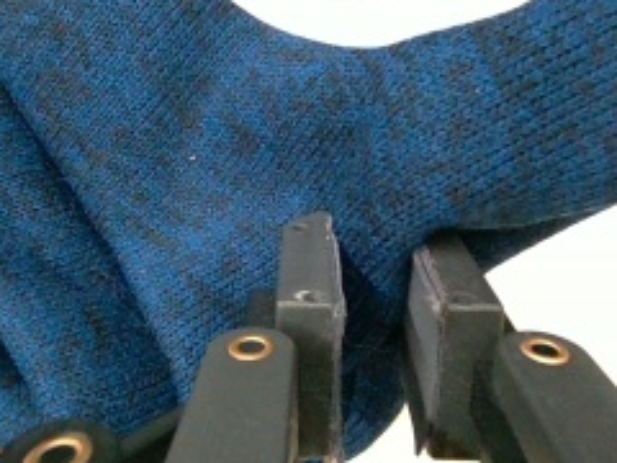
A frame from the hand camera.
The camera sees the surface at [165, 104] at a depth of 14 centimeters.
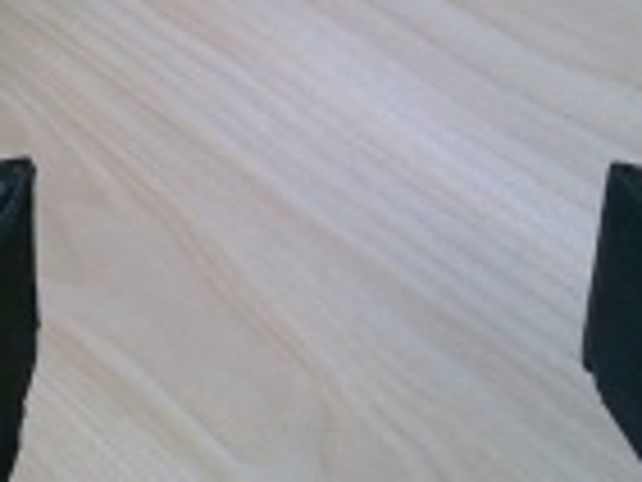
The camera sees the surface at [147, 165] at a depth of 29 centimeters.
